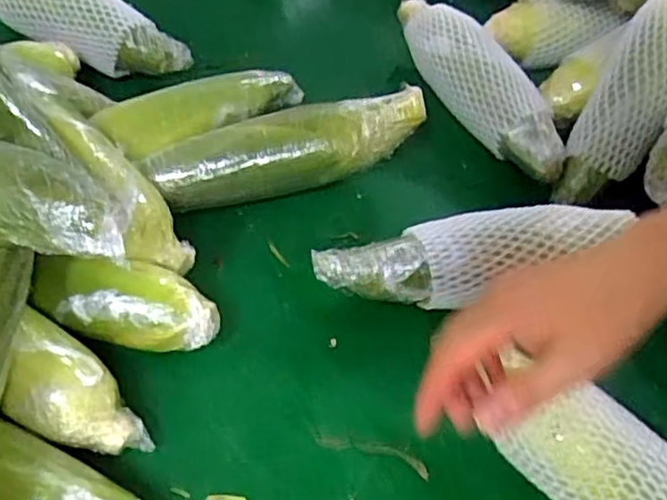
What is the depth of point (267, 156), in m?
0.559
